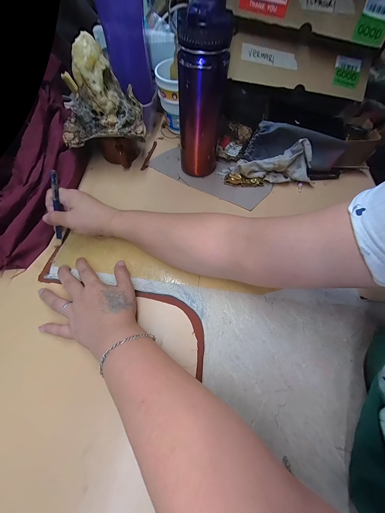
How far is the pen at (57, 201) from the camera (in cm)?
27.9
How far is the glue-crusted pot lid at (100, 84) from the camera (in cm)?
31.9
